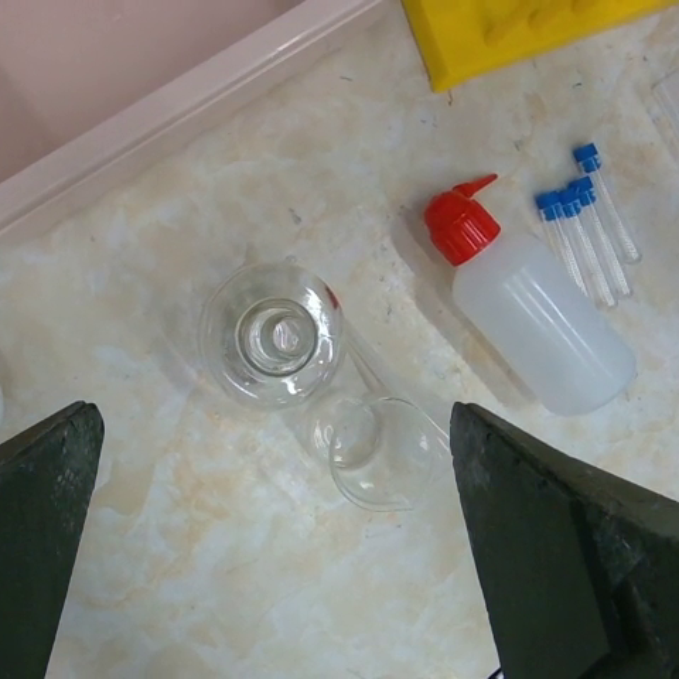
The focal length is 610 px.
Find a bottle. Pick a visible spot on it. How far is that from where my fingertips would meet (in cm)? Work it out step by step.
Where the fingertips would meet: at (273, 419), depth ≈ 14.9 cm
Bottle: at (532, 318), depth ≈ 34.1 cm
Forward = object depth − fingertip depth = 34.1 − 14.9 = 19.2 cm
Right of the fingertips ≈ 14.5 cm
Down from the fingertips ≈ -3.1 cm
Straight-line distance = √(forward² + right² + down²) = √(19.2² + 14.5² + (-3.1)²) = 24.3 cm
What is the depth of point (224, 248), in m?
0.36
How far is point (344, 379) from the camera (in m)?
0.37
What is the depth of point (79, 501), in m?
0.13
